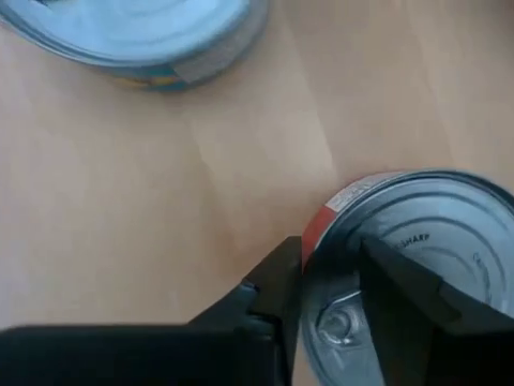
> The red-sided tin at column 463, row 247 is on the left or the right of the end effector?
Easy: right.
